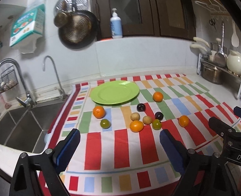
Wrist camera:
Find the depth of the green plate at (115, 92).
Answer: ~47.1 centimeters
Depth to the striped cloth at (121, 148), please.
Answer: ~22.8 centimeters
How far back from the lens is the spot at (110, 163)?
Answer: ~19.6 centimeters
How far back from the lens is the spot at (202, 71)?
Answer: ~57.4 centimeters
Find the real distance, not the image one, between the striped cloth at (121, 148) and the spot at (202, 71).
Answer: ~76.8 centimeters
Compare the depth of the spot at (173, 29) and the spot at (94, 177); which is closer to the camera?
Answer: The spot at (94, 177)
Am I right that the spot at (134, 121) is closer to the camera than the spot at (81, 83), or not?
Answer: Yes
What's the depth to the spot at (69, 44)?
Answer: ~44.7 centimeters
